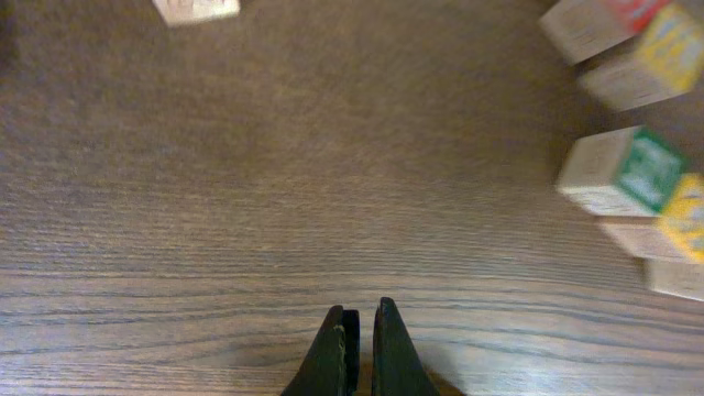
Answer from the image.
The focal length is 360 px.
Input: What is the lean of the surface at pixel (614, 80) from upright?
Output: roughly 2°
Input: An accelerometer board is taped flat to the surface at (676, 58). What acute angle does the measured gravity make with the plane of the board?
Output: roughly 88°
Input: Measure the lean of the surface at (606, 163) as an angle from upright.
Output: roughly 5°
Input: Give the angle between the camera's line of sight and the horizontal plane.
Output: roughly 78°
